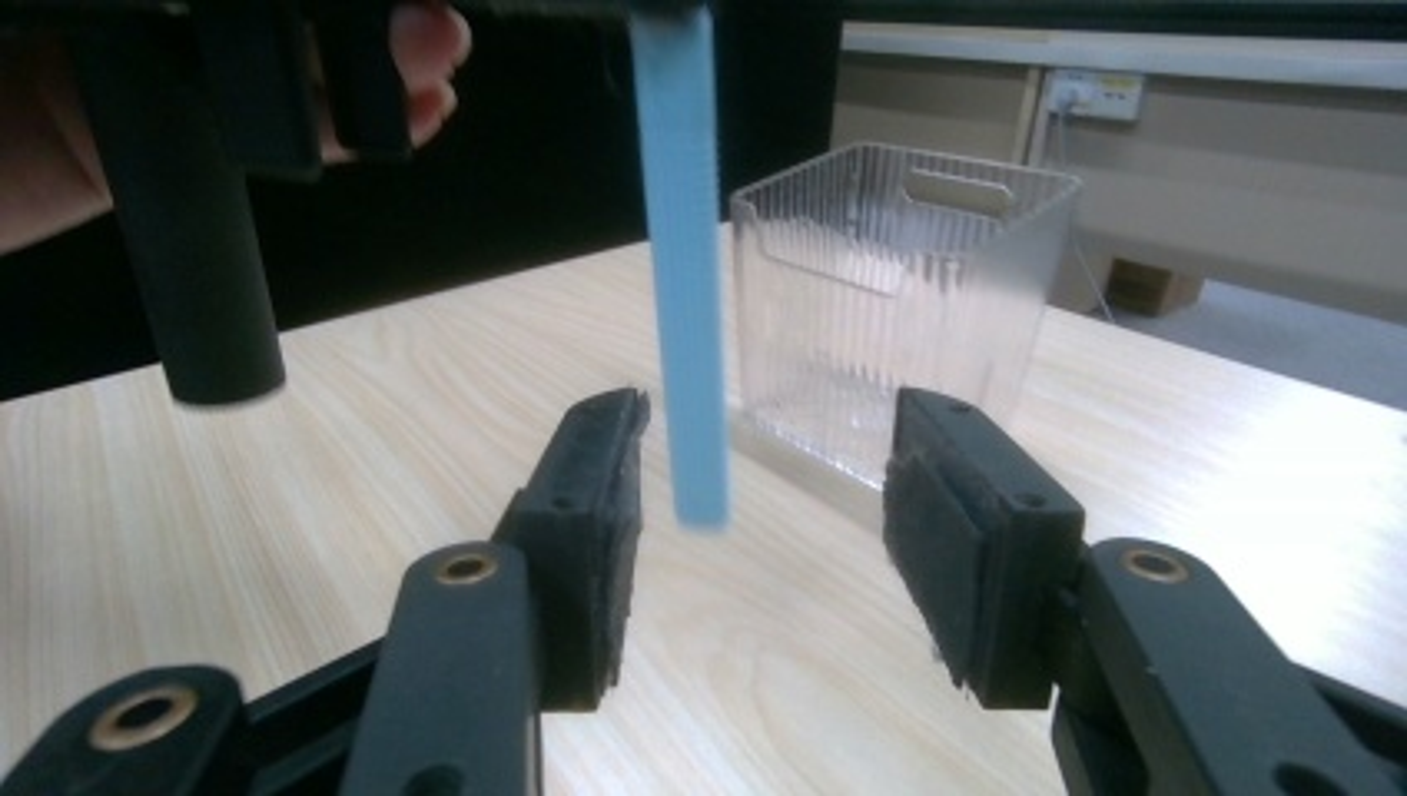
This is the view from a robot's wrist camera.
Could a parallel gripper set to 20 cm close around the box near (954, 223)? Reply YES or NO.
YES
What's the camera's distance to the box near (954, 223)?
326 mm
